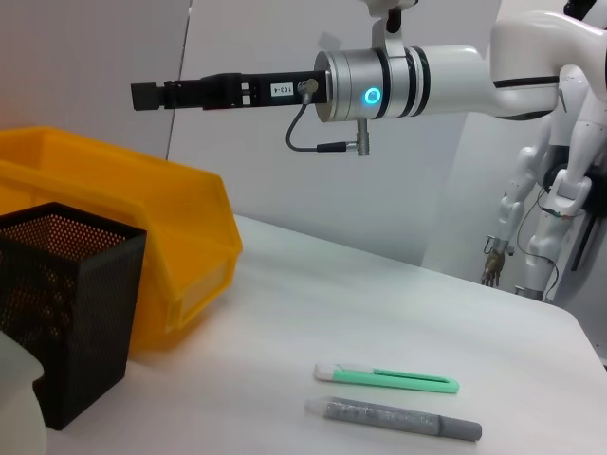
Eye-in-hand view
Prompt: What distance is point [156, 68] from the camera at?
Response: 75.4 cm

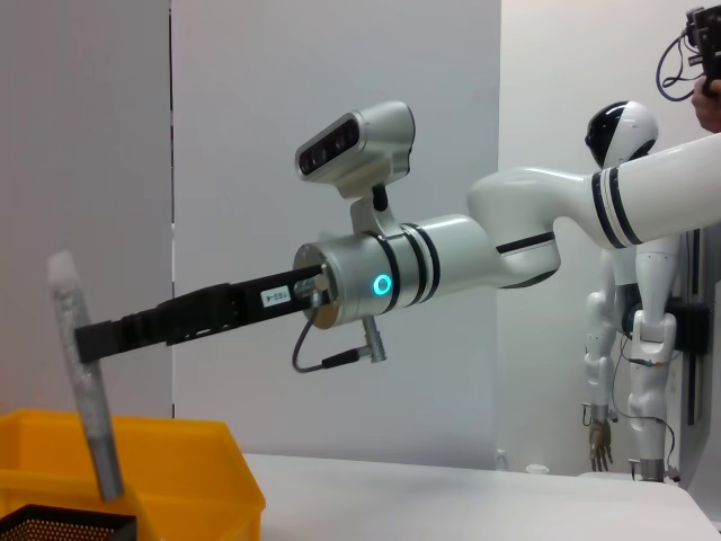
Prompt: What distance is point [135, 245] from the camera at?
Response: 77.7 cm

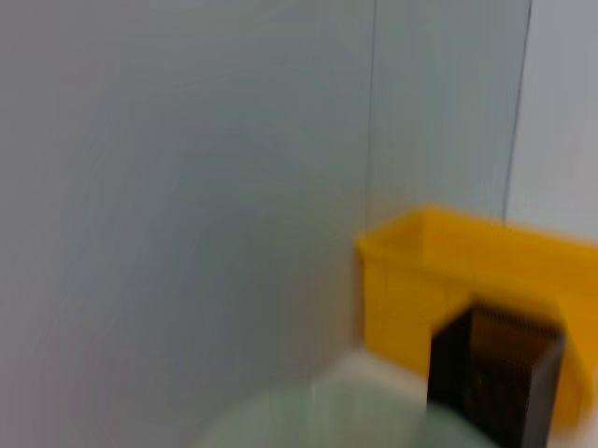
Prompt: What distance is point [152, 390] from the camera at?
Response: 38.8 cm

